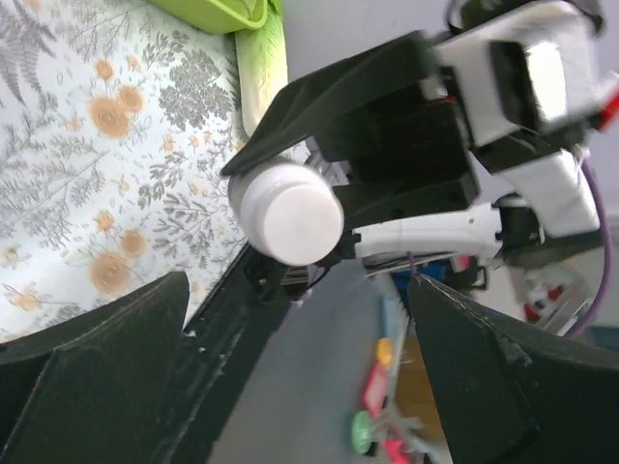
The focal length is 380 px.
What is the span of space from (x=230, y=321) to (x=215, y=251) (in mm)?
97

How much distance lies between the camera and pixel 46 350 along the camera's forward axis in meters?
0.07

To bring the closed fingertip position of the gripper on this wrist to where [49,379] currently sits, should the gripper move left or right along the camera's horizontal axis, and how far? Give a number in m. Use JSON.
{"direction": "left", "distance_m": 0.044}

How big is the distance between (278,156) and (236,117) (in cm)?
41.7

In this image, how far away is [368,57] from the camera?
0.19 metres

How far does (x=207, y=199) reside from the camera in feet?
1.70

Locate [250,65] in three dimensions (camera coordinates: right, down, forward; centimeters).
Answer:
(-7.9, -26.3, 58.2)

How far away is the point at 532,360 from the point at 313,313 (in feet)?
2.09

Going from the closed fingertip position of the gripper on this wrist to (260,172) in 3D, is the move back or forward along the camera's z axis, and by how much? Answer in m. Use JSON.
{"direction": "forward", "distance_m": 0.044}

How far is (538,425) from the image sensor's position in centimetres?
6.9

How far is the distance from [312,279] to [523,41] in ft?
1.89

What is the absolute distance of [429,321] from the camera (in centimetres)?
12.4

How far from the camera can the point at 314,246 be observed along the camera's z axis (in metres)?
0.18

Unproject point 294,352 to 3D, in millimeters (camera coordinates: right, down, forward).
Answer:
(-12, 193, 627)

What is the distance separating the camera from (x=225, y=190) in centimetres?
55.1

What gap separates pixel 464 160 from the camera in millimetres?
209

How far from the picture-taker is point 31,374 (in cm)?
6.2

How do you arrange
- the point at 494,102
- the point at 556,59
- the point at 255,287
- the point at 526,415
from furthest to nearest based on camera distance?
the point at 255,287, the point at 494,102, the point at 556,59, the point at 526,415

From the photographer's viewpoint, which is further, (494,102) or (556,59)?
(494,102)

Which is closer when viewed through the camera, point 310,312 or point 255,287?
point 255,287

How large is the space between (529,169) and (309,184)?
10.34 inches

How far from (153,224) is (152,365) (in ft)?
1.16

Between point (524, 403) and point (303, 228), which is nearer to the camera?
point (524, 403)

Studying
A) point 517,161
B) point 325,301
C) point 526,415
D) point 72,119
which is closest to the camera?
point 526,415

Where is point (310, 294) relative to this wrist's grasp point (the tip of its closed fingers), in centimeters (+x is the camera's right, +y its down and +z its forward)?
(1.8, 9.0, 54.8)

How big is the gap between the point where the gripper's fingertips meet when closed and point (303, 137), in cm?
9.1

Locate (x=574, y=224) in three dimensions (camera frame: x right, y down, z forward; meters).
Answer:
(0.307, -0.012, 0.423)
